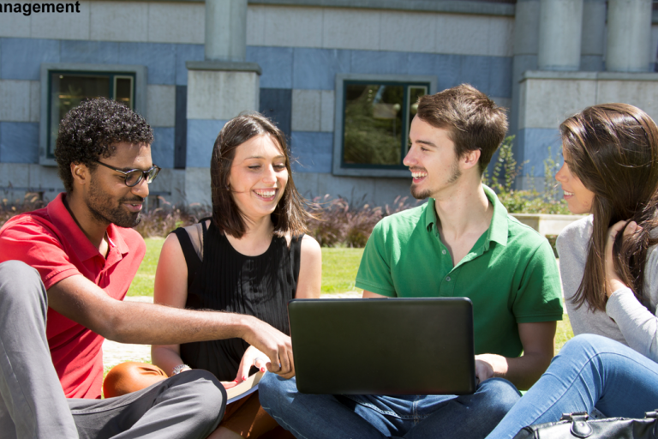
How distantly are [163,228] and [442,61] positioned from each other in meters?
7.15

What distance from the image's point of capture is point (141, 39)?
1668cm

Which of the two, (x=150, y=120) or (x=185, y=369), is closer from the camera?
(x=185, y=369)

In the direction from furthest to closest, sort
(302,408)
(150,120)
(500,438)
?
(150,120) → (302,408) → (500,438)

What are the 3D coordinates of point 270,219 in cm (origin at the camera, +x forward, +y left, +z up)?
(391, 29, 0)

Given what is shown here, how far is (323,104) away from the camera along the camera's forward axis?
16930 mm

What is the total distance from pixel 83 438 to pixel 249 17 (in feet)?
47.9

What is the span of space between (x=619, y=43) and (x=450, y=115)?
12.2m

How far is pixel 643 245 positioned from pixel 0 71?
15923 millimetres

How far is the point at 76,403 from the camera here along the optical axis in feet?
9.96

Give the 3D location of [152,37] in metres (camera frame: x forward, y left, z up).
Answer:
(16.69, 3.65, 3.75)

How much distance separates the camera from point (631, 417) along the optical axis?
8.83ft

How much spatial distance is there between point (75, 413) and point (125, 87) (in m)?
14.6

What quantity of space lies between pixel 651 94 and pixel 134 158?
42.1ft

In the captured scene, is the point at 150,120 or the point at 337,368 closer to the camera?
the point at 337,368

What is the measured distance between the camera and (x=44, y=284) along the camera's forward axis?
2949mm

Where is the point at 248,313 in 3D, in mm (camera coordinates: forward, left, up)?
(3669, 373, -432)

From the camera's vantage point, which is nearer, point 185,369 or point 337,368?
point 337,368

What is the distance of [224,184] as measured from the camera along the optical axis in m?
3.80

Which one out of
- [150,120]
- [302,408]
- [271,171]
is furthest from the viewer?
[150,120]

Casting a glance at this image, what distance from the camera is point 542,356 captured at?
10.9 feet

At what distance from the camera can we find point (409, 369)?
279cm

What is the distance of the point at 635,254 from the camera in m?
3.01
